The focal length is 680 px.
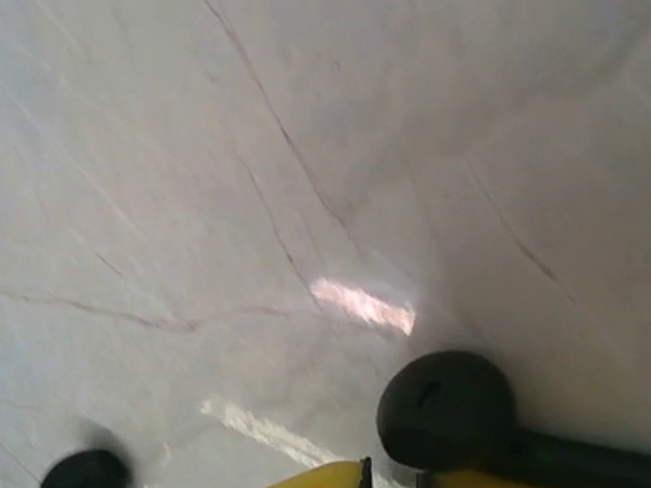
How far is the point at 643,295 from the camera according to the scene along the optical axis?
0.067 meters

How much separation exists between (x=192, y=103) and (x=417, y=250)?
37mm

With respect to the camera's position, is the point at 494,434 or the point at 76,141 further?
the point at 76,141

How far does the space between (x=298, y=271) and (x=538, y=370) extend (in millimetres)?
34

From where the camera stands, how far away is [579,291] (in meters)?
0.071

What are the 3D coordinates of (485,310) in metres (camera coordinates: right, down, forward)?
(0.019, 0.008, 0.078)

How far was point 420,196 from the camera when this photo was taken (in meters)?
0.078

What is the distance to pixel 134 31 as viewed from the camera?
0.094m

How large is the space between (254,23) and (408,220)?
0.100 ft

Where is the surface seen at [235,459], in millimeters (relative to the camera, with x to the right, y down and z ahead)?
(-15, 36, 114)

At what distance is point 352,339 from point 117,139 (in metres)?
0.046

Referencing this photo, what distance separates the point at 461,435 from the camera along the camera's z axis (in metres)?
0.075

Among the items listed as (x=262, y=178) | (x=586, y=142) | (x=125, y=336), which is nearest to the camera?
(x=586, y=142)

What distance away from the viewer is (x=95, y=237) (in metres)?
0.114

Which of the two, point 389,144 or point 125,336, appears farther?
point 125,336

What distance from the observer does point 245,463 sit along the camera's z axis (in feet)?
0.371

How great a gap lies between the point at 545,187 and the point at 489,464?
35 mm

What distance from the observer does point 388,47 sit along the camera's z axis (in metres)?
0.074

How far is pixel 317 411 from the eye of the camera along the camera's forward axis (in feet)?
0.326

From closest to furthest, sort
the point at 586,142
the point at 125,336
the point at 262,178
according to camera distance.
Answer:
the point at 586,142 → the point at 262,178 → the point at 125,336

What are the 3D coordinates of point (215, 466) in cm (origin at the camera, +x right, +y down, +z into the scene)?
(-1.9, 3.8, 11.8)

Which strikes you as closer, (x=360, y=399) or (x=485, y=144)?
(x=485, y=144)

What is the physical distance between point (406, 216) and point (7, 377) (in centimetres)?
10.7
